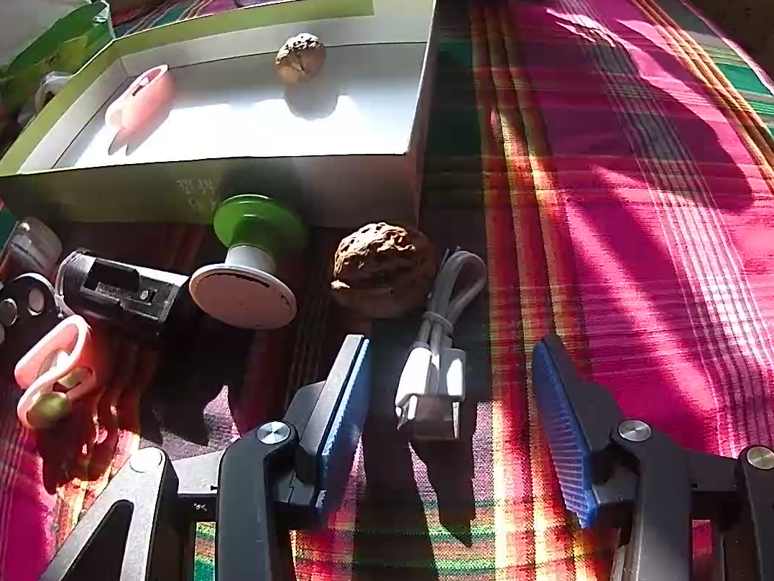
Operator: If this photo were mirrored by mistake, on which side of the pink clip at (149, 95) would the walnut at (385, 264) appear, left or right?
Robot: left
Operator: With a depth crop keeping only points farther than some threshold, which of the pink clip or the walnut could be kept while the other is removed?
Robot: the pink clip
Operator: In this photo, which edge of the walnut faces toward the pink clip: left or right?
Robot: left
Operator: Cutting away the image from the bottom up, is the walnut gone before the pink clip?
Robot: yes
